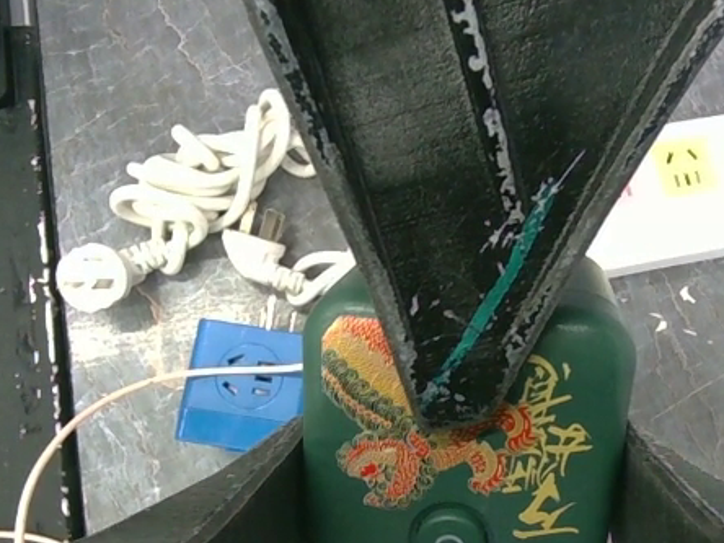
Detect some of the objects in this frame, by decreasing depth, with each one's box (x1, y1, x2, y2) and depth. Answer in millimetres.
- white coiled cable: [57, 90, 315, 311]; 370 mm
- blue power socket: [176, 320, 303, 452]; 326 mm

